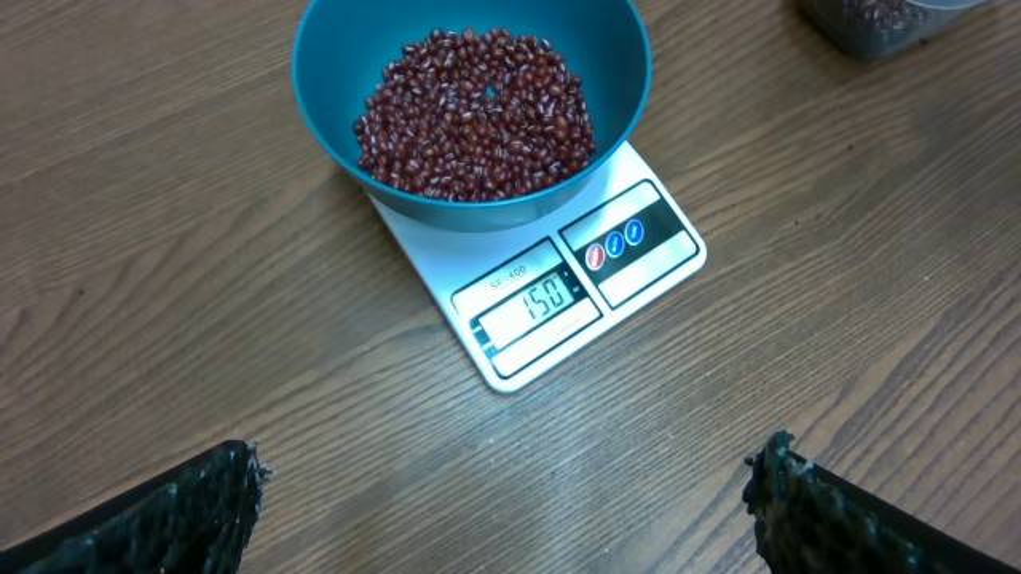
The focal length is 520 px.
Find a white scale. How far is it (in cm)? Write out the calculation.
Location: (536, 284)
Endpoints: (435, 302), (648, 167)
Span in pixels = √((648 − 435)² + (302 − 167)²) = 252 px
Physical span ≈ 15.2 cm
Depth = focal length × physical span / span in pixels = 520 × 15.2 / 252 = 31.4 cm
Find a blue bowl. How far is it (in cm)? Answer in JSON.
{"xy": [353, 32], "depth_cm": 27.1}
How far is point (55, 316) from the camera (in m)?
0.30
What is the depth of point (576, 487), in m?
0.27
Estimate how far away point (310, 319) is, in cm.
30.0
